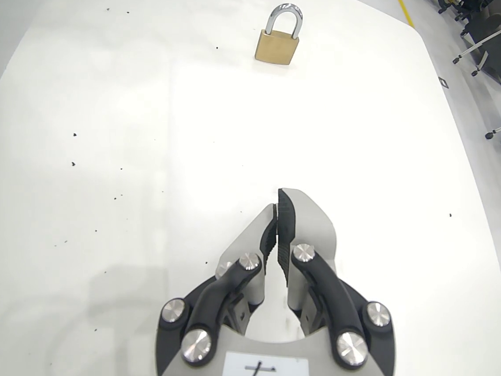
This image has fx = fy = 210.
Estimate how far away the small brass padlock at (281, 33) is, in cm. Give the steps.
True span ≈ 4.0 cm
Edge pixels: (265, 29), (298, 38)
Apparent span = √((298 - 265)² + (38 - 29)²) = 34 px
Depth = focal length · true span / apparent span = 210 · 4.0 / 34 = 24.7 cm
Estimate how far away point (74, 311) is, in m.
0.131
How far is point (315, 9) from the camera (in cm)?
32.8
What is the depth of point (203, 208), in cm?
18.0
